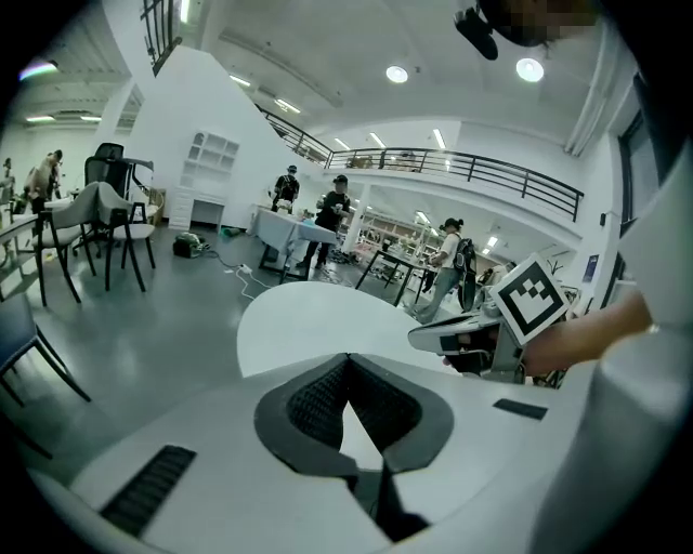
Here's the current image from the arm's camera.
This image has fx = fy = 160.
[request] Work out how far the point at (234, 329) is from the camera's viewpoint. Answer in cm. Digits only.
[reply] 102
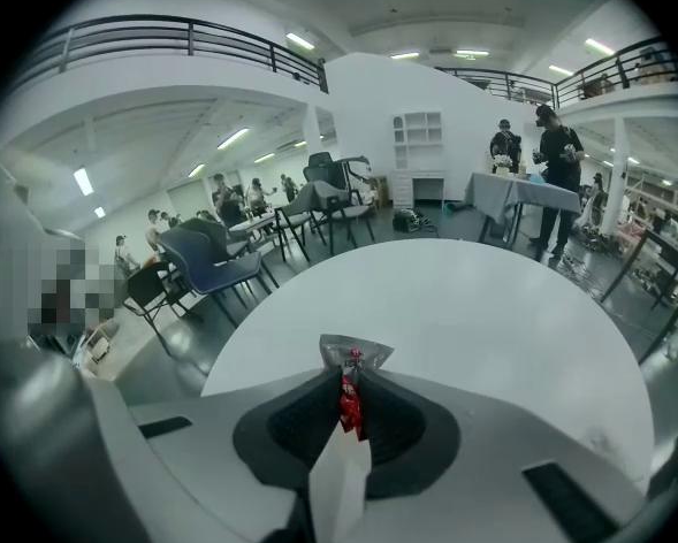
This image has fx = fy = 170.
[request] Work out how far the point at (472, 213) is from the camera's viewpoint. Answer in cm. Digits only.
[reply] 267
